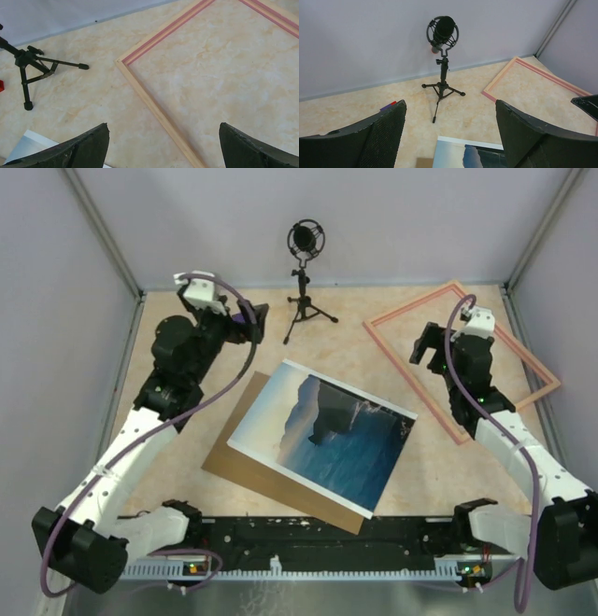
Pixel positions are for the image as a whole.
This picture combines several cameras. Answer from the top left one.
Counting only the direction the gripper points, the microphone stand at column 26, row 59 is ahead of the jaw tips by 23.5 centimeters.
To line the gripper up with the microphone stand at column 26, row 59, it needs to move 29.6 centimeters left.
